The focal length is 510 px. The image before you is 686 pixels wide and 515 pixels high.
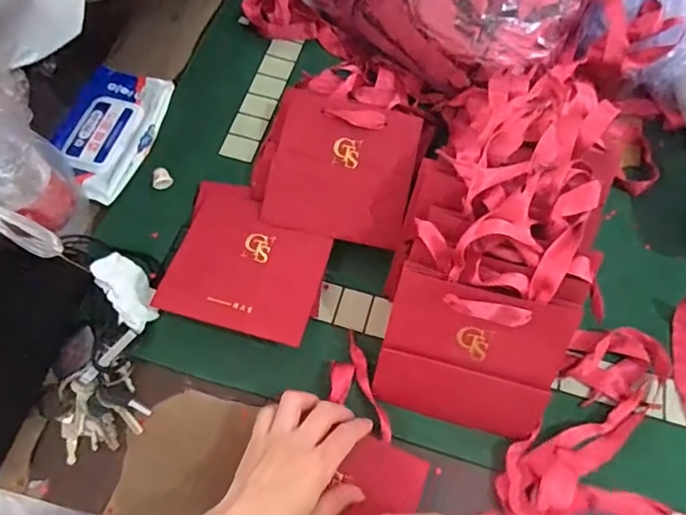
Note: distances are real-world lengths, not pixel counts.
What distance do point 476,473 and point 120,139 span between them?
486 mm

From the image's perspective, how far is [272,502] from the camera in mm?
356

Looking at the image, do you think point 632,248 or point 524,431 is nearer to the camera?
point 524,431

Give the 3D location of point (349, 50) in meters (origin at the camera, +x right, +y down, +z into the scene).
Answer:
(0.008, -0.250, 0.616)

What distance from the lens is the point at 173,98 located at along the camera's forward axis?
581 mm

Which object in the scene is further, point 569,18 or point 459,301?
point 569,18

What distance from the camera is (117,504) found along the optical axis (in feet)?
1.40

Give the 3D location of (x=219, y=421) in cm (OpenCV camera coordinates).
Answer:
(-11.0, 14.6, 45.7)

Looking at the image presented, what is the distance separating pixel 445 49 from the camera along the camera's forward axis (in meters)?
0.52

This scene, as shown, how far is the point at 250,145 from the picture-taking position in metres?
0.57

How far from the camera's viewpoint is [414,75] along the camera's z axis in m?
0.57

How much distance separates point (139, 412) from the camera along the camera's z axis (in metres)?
0.45

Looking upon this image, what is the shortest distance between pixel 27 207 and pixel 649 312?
0.58m

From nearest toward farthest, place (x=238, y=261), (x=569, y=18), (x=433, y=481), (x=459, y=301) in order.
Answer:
(x=459, y=301) < (x=433, y=481) < (x=238, y=261) < (x=569, y=18)

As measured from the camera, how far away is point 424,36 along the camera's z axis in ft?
1.76

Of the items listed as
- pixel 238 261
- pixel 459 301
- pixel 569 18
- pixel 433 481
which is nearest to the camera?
pixel 459 301

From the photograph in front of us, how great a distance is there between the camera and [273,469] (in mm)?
367

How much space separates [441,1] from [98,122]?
0.38 metres

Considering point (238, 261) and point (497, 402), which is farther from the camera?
point (238, 261)

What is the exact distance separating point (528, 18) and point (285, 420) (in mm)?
449

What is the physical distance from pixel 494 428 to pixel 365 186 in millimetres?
253

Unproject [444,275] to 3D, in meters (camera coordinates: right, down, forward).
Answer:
(0.079, 0.014, 0.398)

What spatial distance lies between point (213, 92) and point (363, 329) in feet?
1.06
